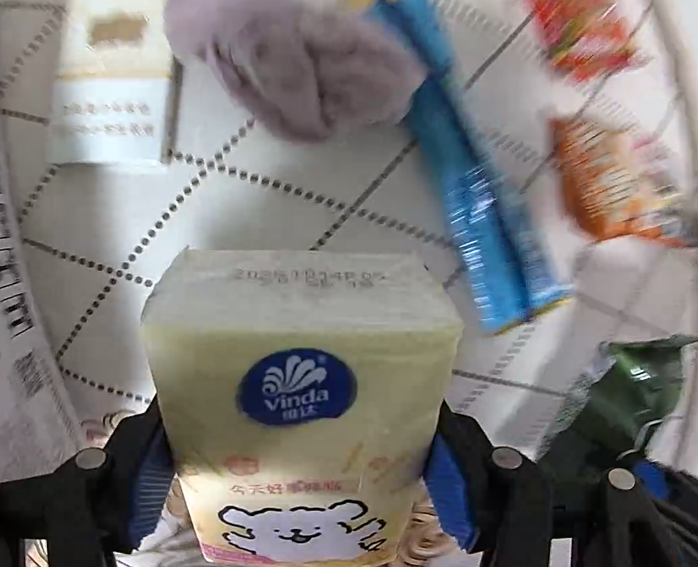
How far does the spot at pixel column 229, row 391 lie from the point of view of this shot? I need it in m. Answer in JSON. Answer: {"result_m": 0.078}
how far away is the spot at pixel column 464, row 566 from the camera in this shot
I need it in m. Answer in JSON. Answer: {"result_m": 0.233}
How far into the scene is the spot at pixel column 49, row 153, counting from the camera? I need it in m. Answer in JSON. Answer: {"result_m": 0.142}
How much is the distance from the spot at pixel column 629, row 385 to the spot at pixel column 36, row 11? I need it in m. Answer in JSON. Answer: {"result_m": 0.343}
